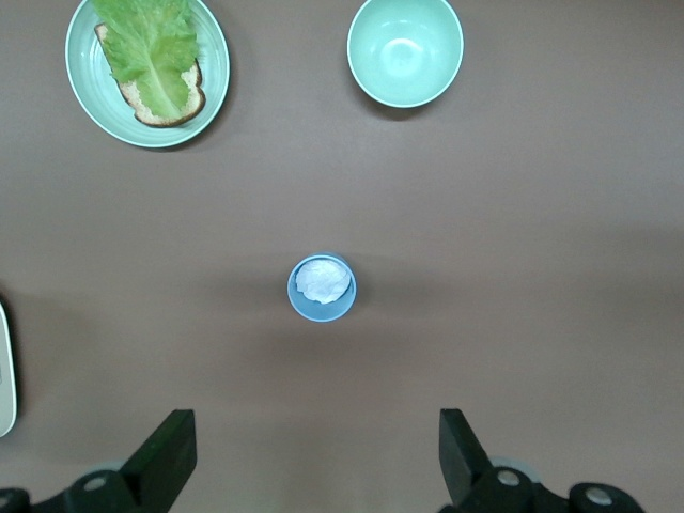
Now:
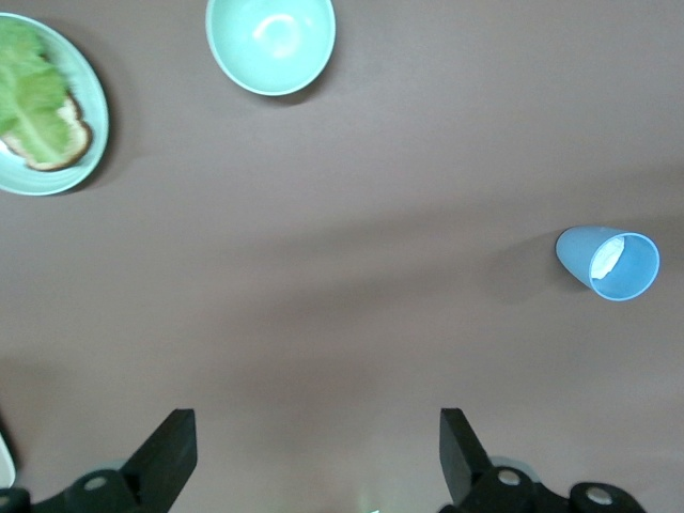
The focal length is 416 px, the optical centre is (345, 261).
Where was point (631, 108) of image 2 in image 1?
out of view
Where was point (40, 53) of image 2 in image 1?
[186, 20]
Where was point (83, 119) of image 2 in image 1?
[201, 87]
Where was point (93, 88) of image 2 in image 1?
[217, 62]
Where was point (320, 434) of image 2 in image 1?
[336, 441]
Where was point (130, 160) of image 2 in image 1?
[231, 134]
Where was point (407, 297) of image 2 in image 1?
[454, 322]
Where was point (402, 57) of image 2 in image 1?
[503, 102]
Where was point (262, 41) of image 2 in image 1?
[385, 58]
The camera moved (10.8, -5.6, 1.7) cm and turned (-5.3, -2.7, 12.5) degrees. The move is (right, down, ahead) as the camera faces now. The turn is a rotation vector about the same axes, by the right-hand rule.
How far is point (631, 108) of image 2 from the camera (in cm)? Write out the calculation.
In image 1: out of view, so can't triangulate
Depth by eye: about 50.2 cm
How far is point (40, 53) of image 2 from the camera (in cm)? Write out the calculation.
In image 1: (186, 20)
Lens distortion: small
Without the rotation = (186, 20) rotated by (5.3, 2.7, -12.5) degrees = (146, 12)
Disparity in x = 146 - 40 = 106 px
Pixels from centre = 146 - 345 = -199 px
Depth = (focal length * move right - pixels from centre * move ahead) / disparity = (416 * 10.8 - (-199) * 1.7) / 106 = (4492.8 - (-338.3)) / 106 = 4831.1 / 106 = 45.6 cm
